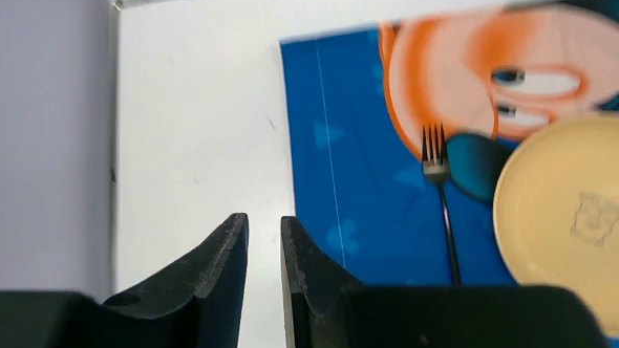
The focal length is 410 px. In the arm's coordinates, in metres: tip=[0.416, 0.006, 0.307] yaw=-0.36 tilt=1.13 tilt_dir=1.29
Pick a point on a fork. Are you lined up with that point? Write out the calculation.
Fork: pixel (436, 171)
Spot straight below the gripper: (319, 257)
Error right in the image ≈ 0.122 m
Error up in the image ≈ 0.087 m
Image right, in the arm's axes = (cos(yaw), sin(yaw)) = (cos(-0.36), sin(-0.36)) = (0.936, -0.352)
Image up, in the arm's axes = (-sin(yaw), cos(yaw)) = (0.352, 0.936)
Move = error right * image right + error up * image up = 0.122 * (0.936, -0.352) + 0.087 * (0.352, 0.936) = (0.145, 0.038) m
New position = tip + move = (0.416, 0.006) + (0.145, 0.038) = (0.561, 0.044) m
Distance to move = sqrt(0.145^2 + 0.038^2) = 0.150 m
Lined up (within 0.02 m)? 0.150 >= 0.02, so no
